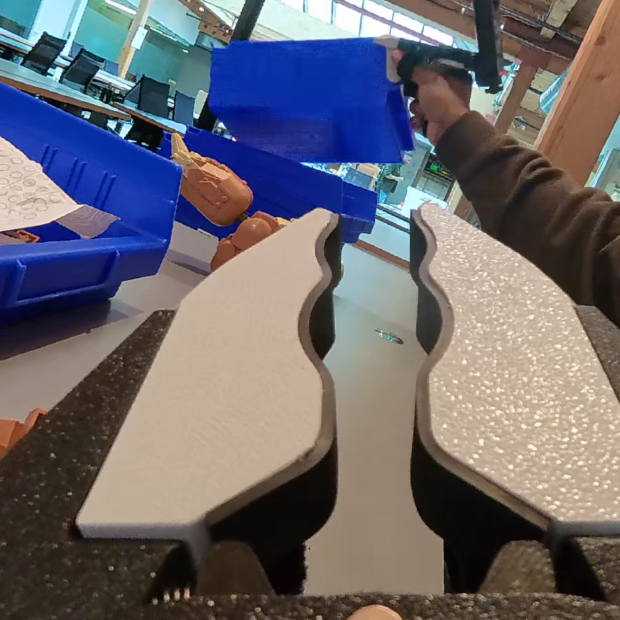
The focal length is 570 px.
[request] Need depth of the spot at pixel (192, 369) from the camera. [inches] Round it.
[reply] Approx. 3 in.
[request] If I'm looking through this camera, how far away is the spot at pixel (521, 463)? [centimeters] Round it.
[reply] Approx. 7 cm.
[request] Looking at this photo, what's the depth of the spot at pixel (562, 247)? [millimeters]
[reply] Approx. 598 mm.
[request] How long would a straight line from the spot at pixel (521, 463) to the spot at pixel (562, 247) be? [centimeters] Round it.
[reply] Approx. 60 cm.
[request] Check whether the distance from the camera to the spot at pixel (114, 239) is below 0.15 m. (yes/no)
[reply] No.
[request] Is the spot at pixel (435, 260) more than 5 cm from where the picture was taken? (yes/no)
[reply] Yes.
